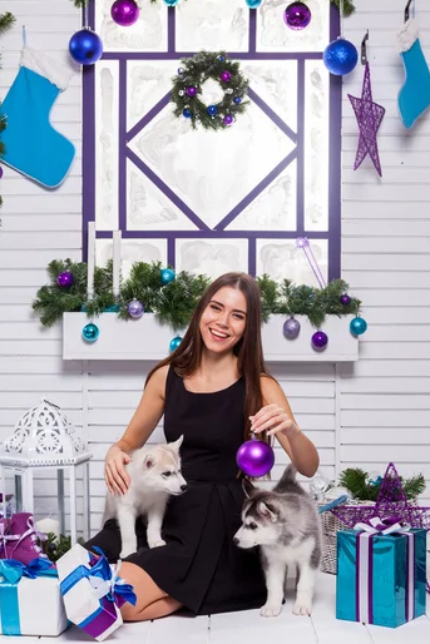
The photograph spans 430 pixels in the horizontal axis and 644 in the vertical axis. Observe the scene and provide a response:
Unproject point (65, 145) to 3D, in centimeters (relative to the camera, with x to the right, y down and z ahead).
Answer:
(-72, -85, 431)

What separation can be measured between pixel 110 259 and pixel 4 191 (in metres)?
0.62

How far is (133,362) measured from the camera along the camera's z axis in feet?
14.4

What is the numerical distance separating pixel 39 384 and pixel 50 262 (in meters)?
0.60

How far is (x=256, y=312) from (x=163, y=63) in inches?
63.8

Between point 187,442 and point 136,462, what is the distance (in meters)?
0.21

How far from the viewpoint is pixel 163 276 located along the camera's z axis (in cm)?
420

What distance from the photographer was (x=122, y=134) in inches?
172

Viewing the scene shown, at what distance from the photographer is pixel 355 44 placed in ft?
14.2

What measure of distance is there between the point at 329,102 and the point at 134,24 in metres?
1.02

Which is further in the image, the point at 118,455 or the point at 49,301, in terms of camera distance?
the point at 49,301

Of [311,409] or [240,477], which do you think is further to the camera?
[311,409]

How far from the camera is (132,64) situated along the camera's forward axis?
14.3ft

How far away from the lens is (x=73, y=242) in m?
4.36

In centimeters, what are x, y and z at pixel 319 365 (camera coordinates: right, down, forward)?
(50, 21, 437)

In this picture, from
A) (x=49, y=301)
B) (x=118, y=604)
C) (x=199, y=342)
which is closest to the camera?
(x=118, y=604)

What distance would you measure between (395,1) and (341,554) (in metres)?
2.67

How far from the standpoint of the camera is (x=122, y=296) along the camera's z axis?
421cm

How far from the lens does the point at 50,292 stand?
14.1 feet

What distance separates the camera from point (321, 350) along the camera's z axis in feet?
13.8

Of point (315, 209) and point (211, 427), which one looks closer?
point (211, 427)

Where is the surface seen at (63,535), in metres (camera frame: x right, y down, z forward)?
(-0.60, 0.85, 3.58)

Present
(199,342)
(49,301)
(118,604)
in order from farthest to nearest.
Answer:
(49,301)
(199,342)
(118,604)
